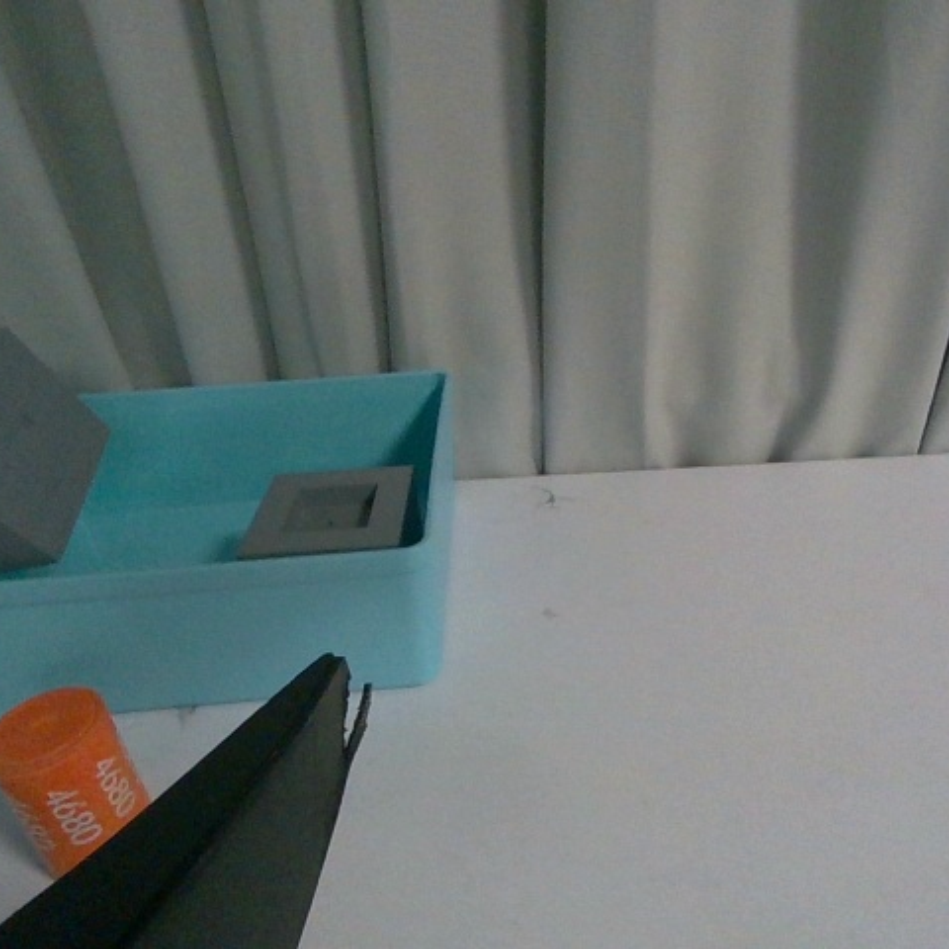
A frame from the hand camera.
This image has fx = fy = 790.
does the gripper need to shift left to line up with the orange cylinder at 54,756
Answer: Yep.
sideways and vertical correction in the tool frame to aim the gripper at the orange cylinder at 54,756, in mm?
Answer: Left: 223 millimetres; down: 190 millimetres.
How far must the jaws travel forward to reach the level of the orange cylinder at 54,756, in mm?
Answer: 147 millimetres.
